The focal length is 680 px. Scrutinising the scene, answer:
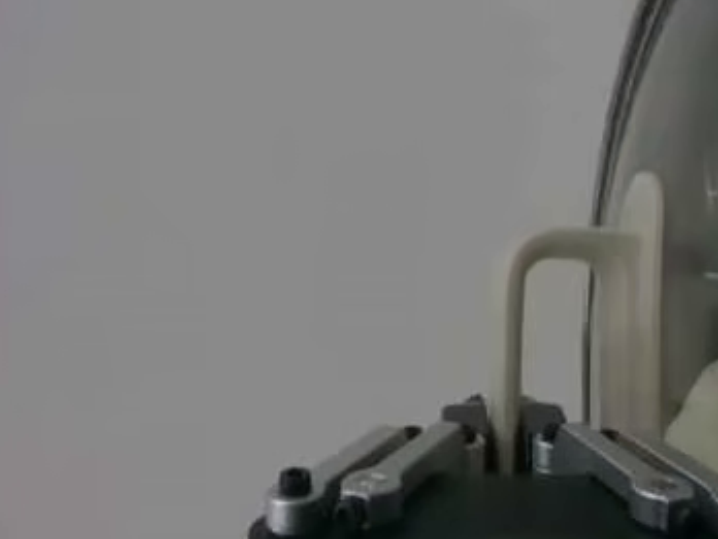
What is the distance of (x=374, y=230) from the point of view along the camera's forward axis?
1.679ft

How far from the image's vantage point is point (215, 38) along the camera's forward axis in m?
0.547

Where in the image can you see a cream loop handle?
(578, 325)

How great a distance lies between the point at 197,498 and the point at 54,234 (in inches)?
8.69

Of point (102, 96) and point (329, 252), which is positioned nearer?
point (329, 252)

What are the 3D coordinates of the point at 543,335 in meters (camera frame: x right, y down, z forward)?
(0.140, 0.050, 0.501)

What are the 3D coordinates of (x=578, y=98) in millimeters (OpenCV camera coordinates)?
(172, -134, 511)

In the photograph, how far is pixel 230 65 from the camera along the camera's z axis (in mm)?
543

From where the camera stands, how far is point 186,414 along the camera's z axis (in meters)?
0.513

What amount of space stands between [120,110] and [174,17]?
0.275 feet

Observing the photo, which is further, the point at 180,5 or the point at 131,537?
the point at 180,5

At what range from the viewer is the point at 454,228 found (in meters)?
0.505

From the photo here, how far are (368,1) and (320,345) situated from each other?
10.68 inches

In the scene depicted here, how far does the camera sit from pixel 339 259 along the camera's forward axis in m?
0.512

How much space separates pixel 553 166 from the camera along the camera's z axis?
0.505 meters

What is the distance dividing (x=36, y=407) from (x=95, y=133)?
0.673ft

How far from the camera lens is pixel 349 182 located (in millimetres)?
519
